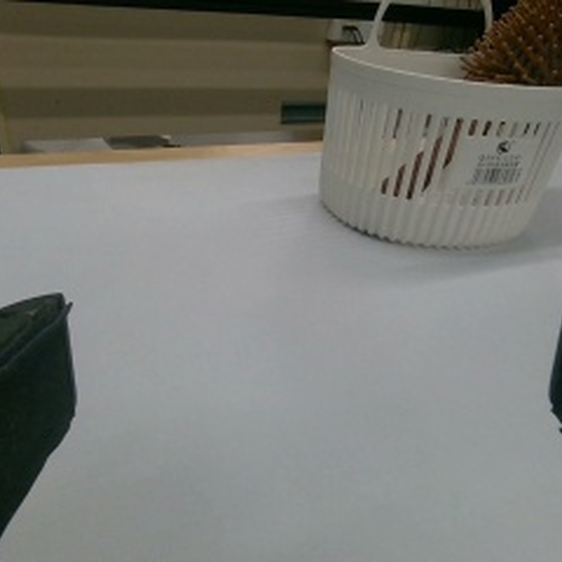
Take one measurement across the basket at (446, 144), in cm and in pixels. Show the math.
Physical span ≈ 14.3 cm
Edge pixels: (329, 97), (545, 187)
Span in pixels = √((545 - 329)² + (187 - 97)²) = 234 px
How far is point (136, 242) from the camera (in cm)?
29.8
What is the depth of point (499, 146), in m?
0.276
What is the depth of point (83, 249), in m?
0.286
